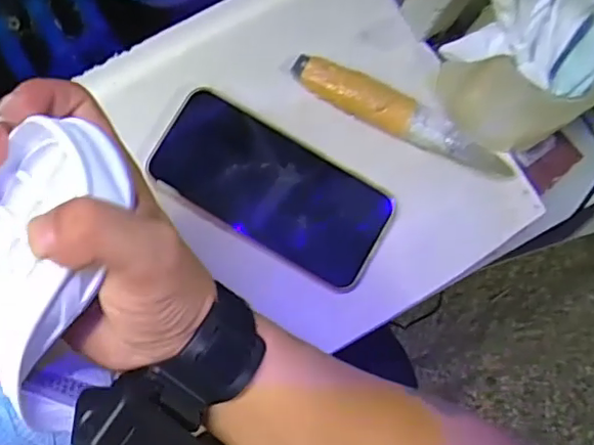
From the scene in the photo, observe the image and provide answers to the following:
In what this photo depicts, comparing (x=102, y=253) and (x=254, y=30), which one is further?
(x=254, y=30)

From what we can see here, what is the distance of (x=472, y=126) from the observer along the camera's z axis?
17.86 inches

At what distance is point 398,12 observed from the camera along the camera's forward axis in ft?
1.550

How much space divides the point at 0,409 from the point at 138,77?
26.9 cm

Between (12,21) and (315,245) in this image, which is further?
(12,21)

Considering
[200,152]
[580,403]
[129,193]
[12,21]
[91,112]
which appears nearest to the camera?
[129,193]

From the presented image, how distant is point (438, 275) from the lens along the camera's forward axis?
43.8cm

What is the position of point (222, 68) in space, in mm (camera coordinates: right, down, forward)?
(-55, -111, 435)

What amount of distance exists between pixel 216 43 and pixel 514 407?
1.110 m

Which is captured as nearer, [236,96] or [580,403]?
[236,96]

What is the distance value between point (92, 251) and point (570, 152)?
1.330 feet

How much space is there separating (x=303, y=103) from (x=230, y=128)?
57mm

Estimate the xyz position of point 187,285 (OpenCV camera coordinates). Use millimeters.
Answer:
(-45, 26, 237)

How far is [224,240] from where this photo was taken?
0.407m

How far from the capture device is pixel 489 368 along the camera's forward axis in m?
1.286

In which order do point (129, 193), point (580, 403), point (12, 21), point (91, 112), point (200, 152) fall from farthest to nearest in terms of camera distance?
point (580, 403) → point (12, 21) → point (200, 152) → point (91, 112) → point (129, 193)

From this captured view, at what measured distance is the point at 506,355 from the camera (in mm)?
1304

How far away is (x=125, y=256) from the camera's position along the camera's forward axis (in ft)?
0.690

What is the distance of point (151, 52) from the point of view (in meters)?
0.434

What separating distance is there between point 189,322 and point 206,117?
21.2cm

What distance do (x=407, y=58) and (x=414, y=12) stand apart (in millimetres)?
35

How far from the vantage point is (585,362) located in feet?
4.670

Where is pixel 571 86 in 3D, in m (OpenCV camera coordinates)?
(0.176, -0.087, 0.429)
